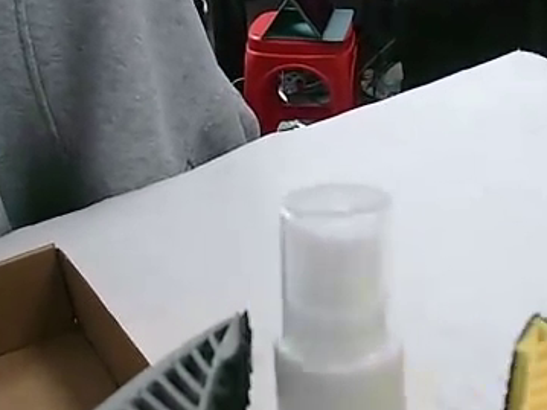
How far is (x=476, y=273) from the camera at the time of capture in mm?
412

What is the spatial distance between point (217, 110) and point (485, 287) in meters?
0.24

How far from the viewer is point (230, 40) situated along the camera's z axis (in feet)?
7.43

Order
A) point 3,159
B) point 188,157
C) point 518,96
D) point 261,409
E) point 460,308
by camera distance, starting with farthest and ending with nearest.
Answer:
1. point 518,96
2. point 188,157
3. point 3,159
4. point 460,308
5. point 261,409

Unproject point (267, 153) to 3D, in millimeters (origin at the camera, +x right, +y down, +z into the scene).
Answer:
(-5, -43, 579)

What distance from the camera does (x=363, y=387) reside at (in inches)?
4.31

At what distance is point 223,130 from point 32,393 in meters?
0.26

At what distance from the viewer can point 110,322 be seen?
313 millimetres

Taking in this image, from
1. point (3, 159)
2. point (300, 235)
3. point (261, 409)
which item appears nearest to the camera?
point (300, 235)

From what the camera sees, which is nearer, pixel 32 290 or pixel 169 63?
pixel 32 290

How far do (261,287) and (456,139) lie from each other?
10.08 inches

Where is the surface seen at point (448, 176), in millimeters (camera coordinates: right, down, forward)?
(135, -22, 524)

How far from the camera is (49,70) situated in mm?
445

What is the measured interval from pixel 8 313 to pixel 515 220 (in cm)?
32.0

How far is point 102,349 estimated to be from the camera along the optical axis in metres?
0.34

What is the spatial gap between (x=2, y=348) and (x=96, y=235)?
0.468 ft

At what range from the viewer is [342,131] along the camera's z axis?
1.993ft

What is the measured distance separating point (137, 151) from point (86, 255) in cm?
8.0

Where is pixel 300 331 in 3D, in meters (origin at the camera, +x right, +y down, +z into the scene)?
(0.004, 0.020, 0.110)

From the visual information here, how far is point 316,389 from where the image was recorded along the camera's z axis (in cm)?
11.0

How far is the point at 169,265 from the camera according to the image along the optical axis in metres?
0.44

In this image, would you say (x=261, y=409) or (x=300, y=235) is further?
(x=261, y=409)

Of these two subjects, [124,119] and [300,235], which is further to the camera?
[124,119]
